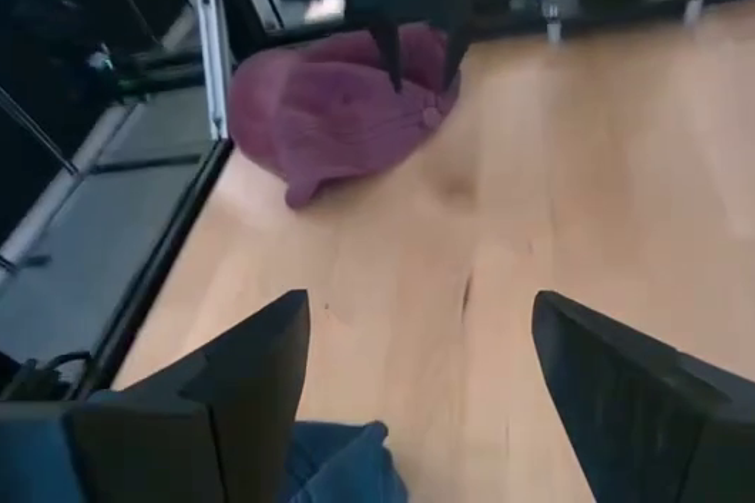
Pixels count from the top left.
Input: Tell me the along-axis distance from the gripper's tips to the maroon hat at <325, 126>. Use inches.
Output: The forward distance from the fingertips along the approach axis to the maroon hat at <325, 126> is 11.3 inches.
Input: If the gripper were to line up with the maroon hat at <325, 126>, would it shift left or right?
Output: To grasp the maroon hat at <325, 126>, the jaws have to slide left.
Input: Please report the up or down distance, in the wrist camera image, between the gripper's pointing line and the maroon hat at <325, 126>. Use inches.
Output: According to the wrist camera, the maroon hat at <325, 126> sits relative to the claw's center line at 0.6 inches up.
